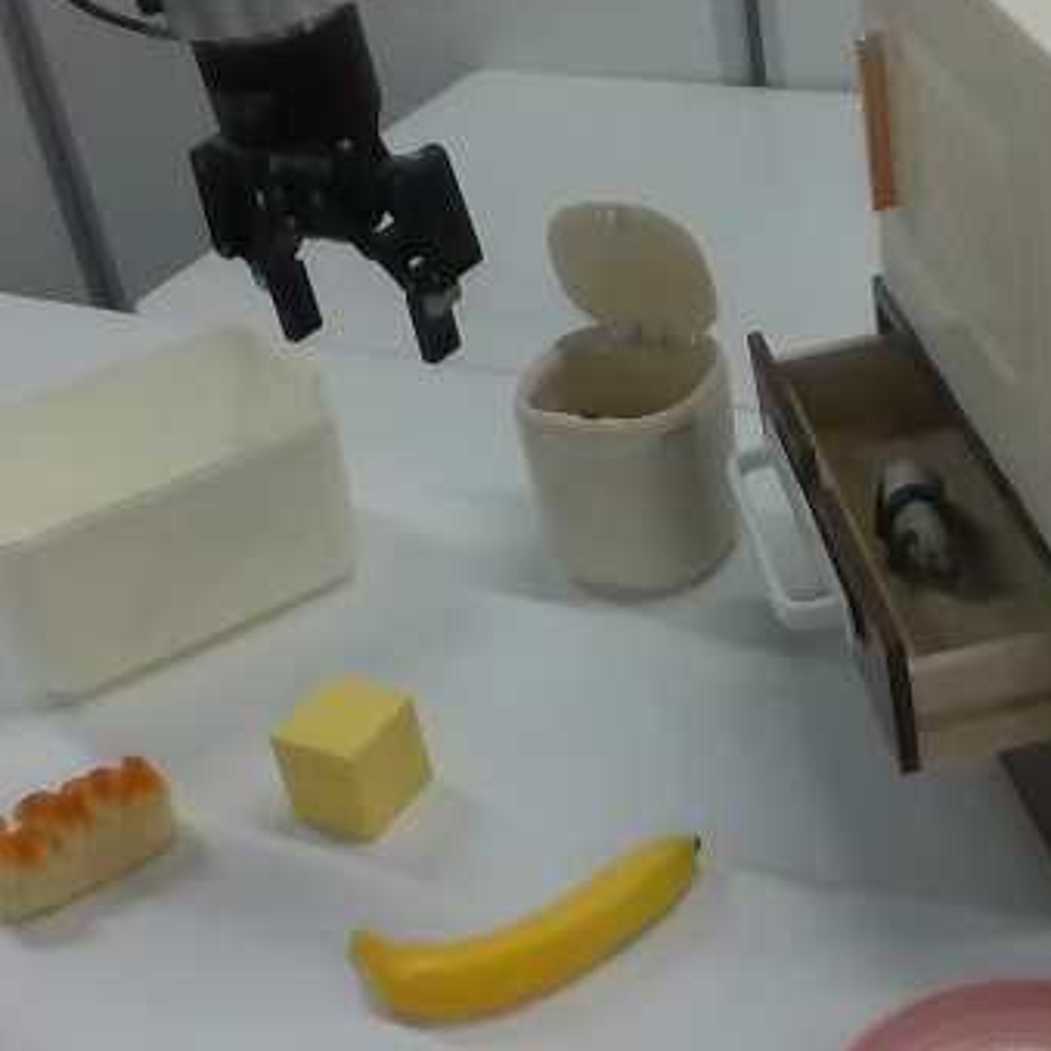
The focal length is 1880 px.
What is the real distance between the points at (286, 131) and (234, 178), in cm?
8.7
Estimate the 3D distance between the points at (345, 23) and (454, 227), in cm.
10.1
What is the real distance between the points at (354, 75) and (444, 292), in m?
0.11
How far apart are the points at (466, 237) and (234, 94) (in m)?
0.12
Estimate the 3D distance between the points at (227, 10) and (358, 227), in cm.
11.3
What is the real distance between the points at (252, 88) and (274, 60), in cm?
1.6
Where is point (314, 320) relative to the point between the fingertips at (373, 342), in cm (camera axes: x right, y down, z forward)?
-3.4, -1.3, 2.6
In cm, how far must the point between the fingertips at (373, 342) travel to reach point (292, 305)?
4.8
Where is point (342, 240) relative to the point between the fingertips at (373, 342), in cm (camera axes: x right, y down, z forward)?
-0.7, -4.4, -4.3
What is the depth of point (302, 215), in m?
0.88
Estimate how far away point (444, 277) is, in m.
0.85
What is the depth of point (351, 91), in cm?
83.4
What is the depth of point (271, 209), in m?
0.88
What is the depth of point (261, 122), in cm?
82.5
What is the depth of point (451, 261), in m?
0.85
